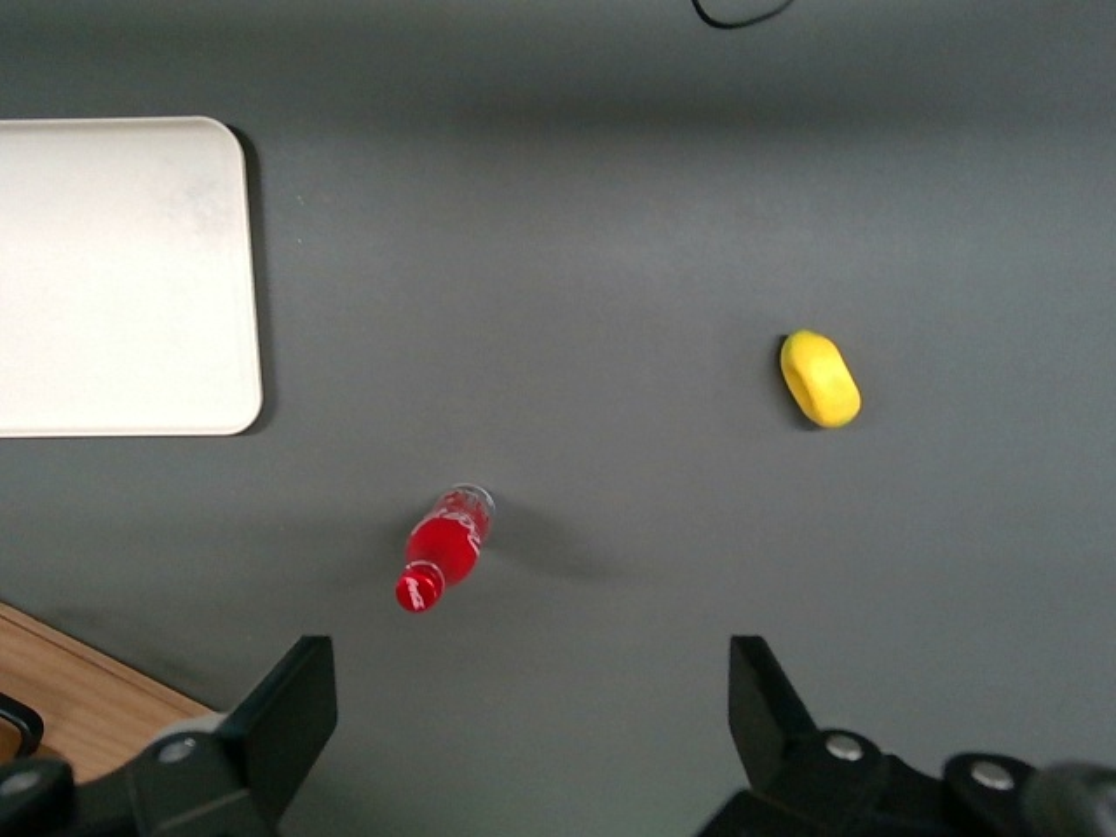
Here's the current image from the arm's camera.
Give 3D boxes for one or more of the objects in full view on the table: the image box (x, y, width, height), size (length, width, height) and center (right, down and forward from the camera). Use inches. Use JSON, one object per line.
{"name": "red soda bottle", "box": [396, 483, 99, 129], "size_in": [1.8, 1.6, 7.5], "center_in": [-3.2, 3.4, 20.3]}
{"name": "yellow toy lemon", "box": [779, 330, 82, 99], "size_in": [3.2, 1.7, 2.1], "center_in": [8.5, -1.3, 22.1]}

